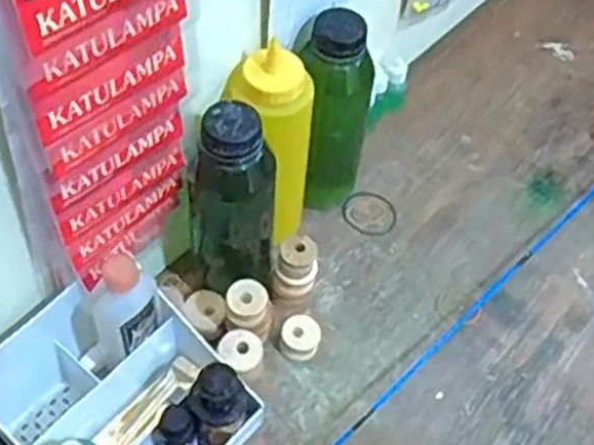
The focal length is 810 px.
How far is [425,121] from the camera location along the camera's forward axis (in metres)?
0.793

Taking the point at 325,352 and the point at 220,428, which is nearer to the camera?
the point at 220,428

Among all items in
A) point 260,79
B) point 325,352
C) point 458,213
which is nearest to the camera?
point 260,79

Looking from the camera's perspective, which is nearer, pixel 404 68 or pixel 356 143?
pixel 356 143

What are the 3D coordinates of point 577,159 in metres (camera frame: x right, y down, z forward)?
(0.275, -0.062, 0.799)

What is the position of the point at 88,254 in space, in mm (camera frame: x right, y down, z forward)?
(-138, 21, 537)

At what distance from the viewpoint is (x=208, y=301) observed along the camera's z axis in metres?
0.650

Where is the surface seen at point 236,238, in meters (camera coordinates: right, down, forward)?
(-0.046, 0.012, 0.609)

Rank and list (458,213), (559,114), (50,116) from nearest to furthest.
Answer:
(50,116)
(458,213)
(559,114)

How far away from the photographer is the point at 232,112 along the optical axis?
539 mm

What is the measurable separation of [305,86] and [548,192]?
11.77 inches

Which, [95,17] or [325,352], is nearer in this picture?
[95,17]

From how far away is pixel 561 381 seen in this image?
65.5cm

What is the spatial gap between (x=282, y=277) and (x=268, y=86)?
15.9 centimetres

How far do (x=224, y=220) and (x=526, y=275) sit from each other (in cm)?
28.2

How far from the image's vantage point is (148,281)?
1.829ft

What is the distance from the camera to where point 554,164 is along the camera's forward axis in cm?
78.6

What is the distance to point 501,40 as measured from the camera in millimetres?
877

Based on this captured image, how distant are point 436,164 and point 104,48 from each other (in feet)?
1.413

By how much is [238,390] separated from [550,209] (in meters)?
0.354

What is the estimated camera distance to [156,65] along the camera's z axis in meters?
0.455

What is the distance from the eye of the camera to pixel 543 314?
0.692 m

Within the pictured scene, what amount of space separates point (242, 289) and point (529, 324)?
0.831 ft
